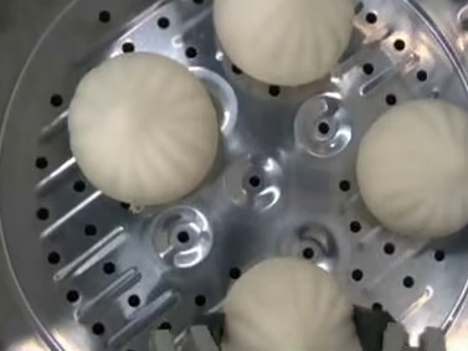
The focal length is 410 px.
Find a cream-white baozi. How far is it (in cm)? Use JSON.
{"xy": [426, 170], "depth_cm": 19.7}
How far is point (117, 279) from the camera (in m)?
0.227
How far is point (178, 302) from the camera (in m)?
0.230
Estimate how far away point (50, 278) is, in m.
0.224
